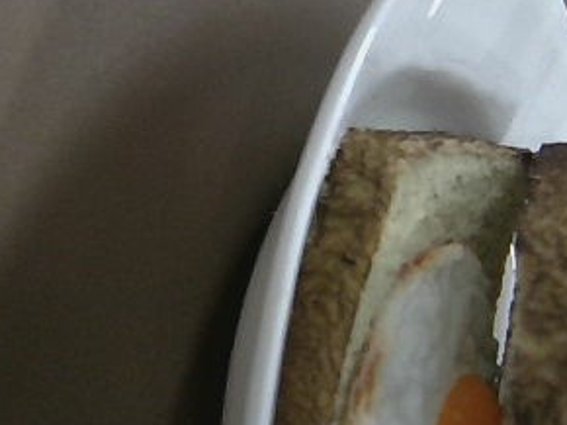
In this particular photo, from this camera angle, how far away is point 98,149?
0.501 ft

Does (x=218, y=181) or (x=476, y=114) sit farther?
(x=476, y=114)

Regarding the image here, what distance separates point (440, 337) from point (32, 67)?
0.332 feet

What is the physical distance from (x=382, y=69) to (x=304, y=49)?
0.060 ft

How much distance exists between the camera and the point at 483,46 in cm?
23.2

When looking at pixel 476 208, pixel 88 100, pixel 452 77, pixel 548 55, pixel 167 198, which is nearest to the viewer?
pixel 88 100

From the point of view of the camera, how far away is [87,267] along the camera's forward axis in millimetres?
153

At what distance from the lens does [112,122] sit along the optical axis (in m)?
0.155

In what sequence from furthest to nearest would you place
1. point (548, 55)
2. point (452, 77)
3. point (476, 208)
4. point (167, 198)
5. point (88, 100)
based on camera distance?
point (548, 55) → point (452, 77) → point (476, 208) → point (167, 198) → point (88, 100)

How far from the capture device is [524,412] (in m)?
0.181

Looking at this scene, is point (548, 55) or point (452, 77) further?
point (548, 55)

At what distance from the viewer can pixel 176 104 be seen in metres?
0.170

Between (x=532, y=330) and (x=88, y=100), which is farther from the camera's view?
(x=532, y=330)

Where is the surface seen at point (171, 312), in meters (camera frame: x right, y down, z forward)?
(-0.021, 0.019, 0.175)

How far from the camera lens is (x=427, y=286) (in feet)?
0.612

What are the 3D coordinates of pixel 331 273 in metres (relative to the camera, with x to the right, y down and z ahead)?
(0.008, 0.011, 0.164)

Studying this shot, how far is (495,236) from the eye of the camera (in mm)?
203

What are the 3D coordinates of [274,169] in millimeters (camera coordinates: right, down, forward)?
(-2, -10, 203)

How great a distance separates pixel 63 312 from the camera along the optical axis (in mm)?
150

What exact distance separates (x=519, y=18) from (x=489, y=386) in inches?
3.61

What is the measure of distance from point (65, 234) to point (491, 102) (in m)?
0.139

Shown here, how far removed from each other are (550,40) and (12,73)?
0.162m

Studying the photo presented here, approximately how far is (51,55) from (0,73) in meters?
0.011
